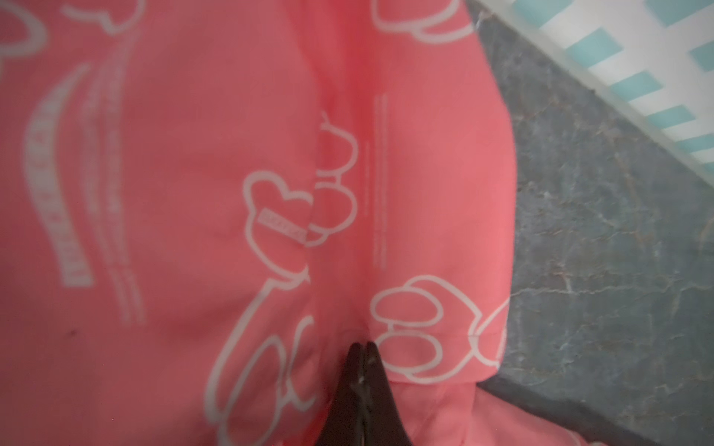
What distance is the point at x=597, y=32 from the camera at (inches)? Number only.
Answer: 7
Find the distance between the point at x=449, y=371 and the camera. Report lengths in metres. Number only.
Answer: 0.11
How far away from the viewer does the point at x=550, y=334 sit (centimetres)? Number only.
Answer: 15
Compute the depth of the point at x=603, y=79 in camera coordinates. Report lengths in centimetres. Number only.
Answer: 20
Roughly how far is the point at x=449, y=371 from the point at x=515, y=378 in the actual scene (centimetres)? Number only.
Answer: 6
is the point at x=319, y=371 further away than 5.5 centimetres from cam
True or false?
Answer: True.
